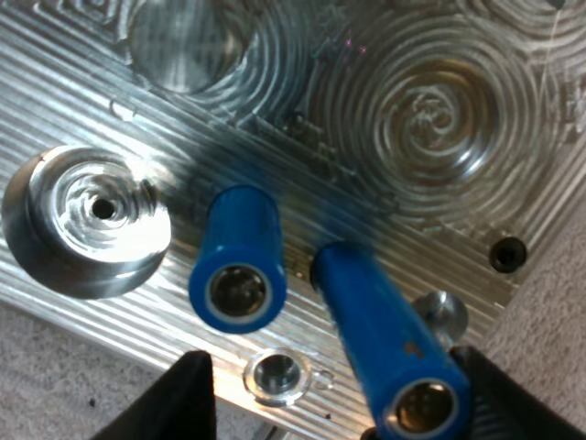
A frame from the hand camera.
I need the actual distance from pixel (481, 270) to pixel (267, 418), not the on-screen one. Around 0.074 m, point to point.
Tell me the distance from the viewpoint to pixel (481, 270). It's 0.155 m away.
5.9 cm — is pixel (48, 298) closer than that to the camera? No.
